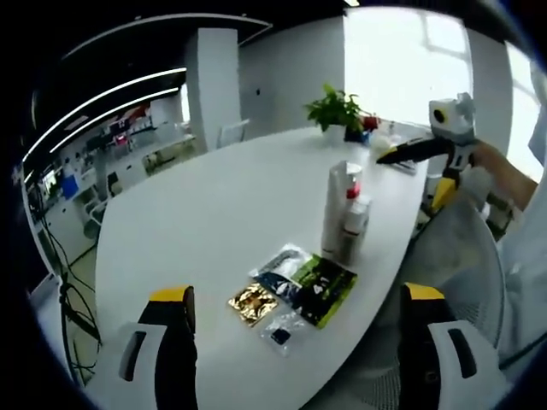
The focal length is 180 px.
How much distance separates the camera from point (x=227, y=290)? Reply in plain English.
Along the camera's viewing axis, point (x=227, y=290) is 27.7 cm out.
Let me know the depth of point (x=246, y=142). Reply in plain English.
From the lens, point (x=246, y=142) is about 120.1 cm away.
how far apart the tube near (x=339, y=205) and the potted plant near (x=338, y=109)
Reply in plain English.
Straight-line distance, the tube near (x=339, y=205) to the potted plant near (x=338, y=109): 91.4 cm.
Taking 40 cm as the threshold, is point (x=330, y=136) beyond it from the camera? (Y/N)
Y
In terms of distance from the camera, does the tube near (x=339, y=205) exceed the potted plant near (x=338, y=109)? (Y/N)
N
So is point (x=234, y=225) further from the camera than 90 cm, would you say? (Y/N)
N
